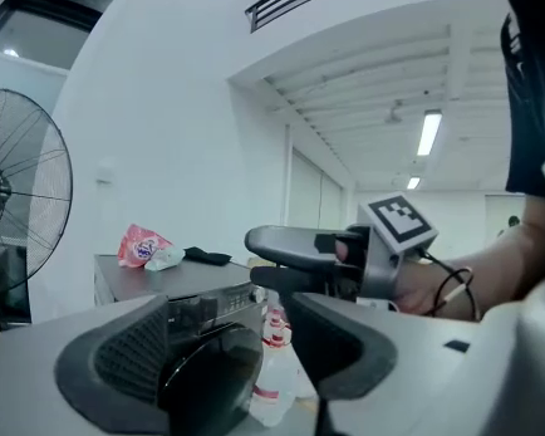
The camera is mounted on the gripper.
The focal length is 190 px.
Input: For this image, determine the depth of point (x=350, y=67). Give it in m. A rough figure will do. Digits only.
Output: 1.58
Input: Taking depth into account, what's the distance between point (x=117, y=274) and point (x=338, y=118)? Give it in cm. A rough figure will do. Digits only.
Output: 307
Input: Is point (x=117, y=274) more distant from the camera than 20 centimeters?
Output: yes
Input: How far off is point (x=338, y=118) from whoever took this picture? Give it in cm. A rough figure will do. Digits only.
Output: 259
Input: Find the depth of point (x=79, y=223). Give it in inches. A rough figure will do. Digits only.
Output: 27
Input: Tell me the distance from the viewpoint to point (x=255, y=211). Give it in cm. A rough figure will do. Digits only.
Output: 199
